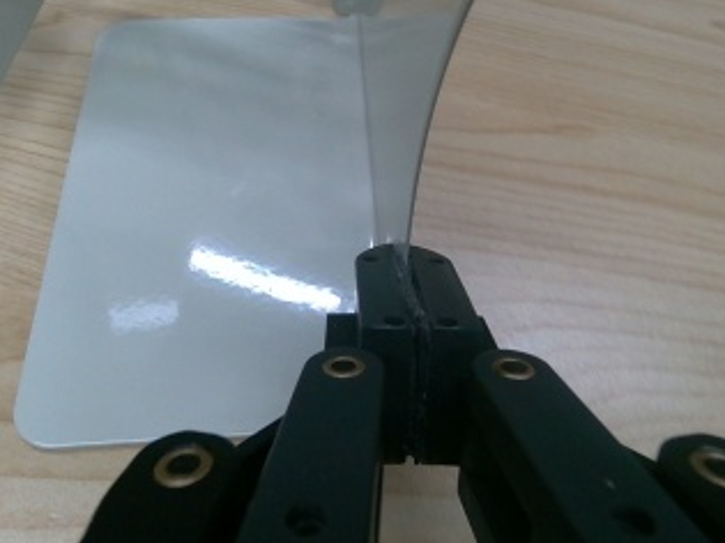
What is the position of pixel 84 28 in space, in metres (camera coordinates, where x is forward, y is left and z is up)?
(0.168, 0.095, 0.083)

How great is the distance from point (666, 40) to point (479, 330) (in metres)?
0.157

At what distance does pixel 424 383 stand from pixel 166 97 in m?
0.126

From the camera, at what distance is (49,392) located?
0.113 metres

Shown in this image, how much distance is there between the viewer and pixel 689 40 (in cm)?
17.5

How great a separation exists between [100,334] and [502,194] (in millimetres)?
113

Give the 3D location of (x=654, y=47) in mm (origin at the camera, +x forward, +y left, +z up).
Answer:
(173, -101, 78)

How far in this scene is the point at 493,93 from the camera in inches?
6.32

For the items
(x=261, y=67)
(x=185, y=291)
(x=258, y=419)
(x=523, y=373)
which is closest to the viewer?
(x=523, y=373)

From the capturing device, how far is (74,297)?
124 mm

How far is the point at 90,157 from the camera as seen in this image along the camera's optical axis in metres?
0.144

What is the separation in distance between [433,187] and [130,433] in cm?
10.0

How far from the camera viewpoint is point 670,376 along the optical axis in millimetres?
122

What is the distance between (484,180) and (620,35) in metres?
0.084

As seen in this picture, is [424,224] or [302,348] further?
[424,224]

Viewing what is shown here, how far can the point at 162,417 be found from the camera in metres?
0.112

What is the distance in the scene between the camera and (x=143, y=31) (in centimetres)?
16.8

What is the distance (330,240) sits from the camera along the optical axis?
0.132m

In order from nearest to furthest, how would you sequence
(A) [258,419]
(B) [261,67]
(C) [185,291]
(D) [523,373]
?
(D) [523,373] → (A) [258,419] → (C) [185,291] → (B) [261,67]

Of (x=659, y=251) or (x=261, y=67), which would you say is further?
(x=261, y=67)

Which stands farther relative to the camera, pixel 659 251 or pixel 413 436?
pixel 659 251

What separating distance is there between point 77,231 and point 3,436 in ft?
0.176

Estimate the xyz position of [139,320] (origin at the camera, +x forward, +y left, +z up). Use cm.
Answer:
(12.2, 5.5, -1.2)
